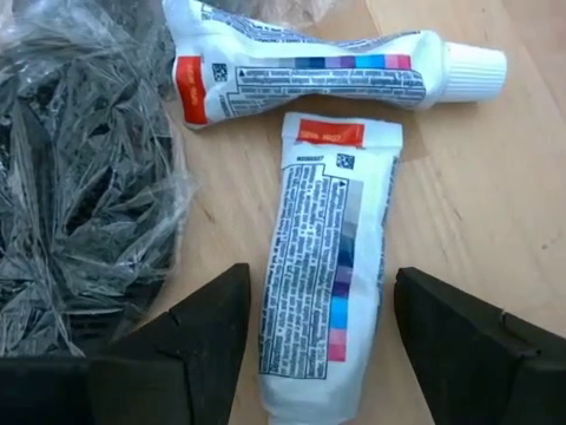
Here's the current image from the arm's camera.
Prompt: Guess how far the dark round packet at (34, 190) is from the lens.
Response: Estimated at 9.7 centimeters.

Prompt: In the end effector frame, what up/down move lines me up with the dark round packet at (34, 190)?
Response: 2.7 centimeters up.

